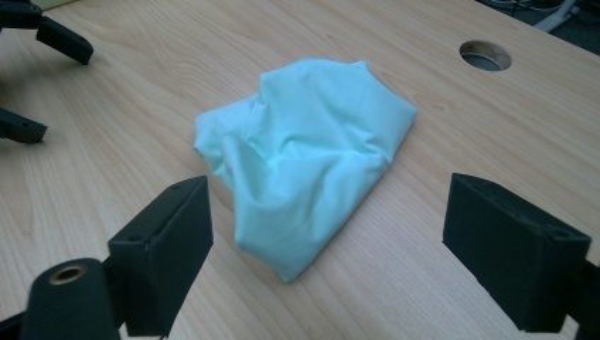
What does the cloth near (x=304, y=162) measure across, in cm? The cloth near (x=304, y=162): about 11.5 cm.
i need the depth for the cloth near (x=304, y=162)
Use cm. The camera is 19.7 cm from the cloth near (x=304, y=162).
